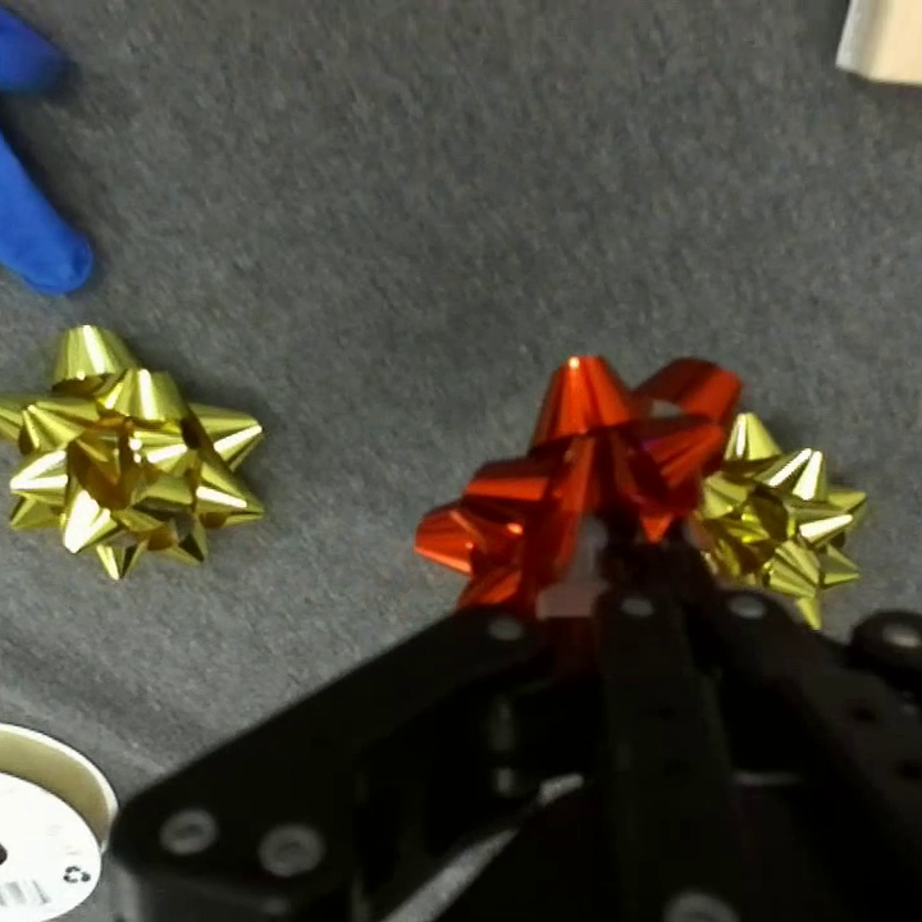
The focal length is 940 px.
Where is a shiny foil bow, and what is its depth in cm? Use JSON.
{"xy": [571, 475], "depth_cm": 15.8}
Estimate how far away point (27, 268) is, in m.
0.225
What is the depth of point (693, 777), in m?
0.087
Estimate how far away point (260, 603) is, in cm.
29.3
